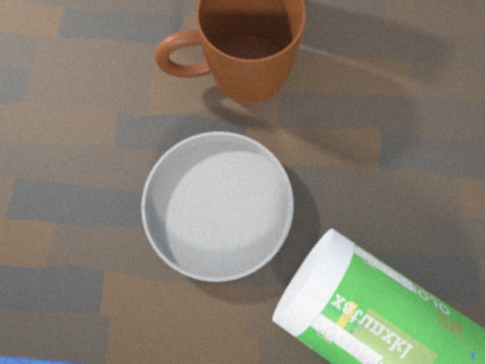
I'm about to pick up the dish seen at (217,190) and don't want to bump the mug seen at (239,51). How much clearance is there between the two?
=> 30 mm
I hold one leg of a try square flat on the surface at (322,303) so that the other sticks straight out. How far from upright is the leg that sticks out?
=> 17°
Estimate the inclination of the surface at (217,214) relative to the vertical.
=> 90°
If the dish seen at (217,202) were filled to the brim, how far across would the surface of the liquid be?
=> 103 mm
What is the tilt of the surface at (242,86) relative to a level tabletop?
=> 86°
